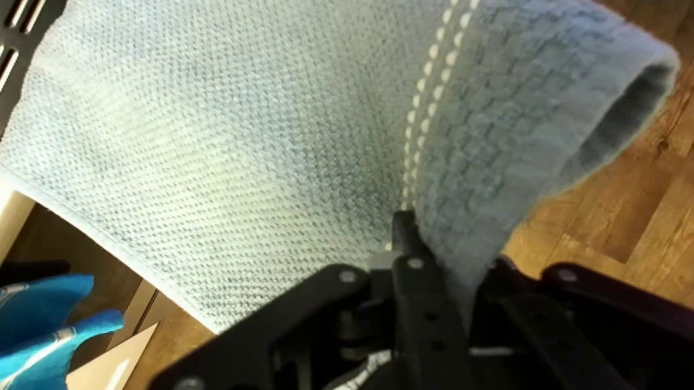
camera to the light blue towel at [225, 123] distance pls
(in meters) 0.22 m
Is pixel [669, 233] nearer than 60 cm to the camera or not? no
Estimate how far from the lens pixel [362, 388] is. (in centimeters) 9 cm
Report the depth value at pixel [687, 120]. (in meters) 1.11 m
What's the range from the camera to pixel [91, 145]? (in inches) 10 in
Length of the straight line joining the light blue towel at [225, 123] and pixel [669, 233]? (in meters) 1.19 m
